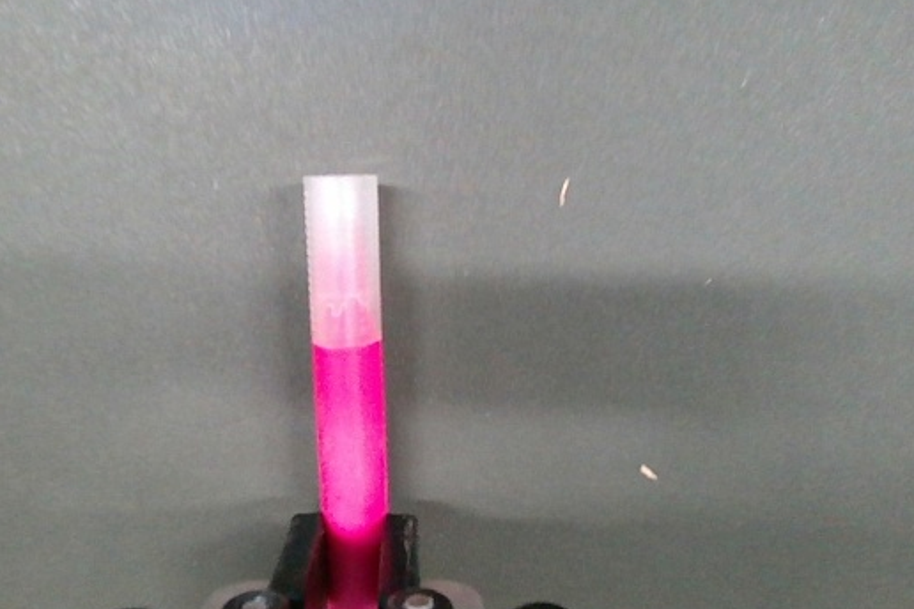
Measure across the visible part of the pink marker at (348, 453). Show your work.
Real size ≈ 1.5 cm
Opposite edges: (318, 455), (387, 452)
Size in the image = √((387 - 318)² + (455 - 452)²) = 69 px
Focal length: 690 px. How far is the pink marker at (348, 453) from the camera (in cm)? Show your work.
Depth = focal length · real size / size in the image = 690 · 1.5 / 69 = 15.0 cm
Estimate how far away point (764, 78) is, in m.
0.15
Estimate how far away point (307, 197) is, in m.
0.14
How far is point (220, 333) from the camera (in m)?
0.17
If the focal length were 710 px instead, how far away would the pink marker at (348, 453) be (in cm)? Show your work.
Depth = focal length · real size / size in the image = 710 · 1.5 / 69 = 15.4 cm
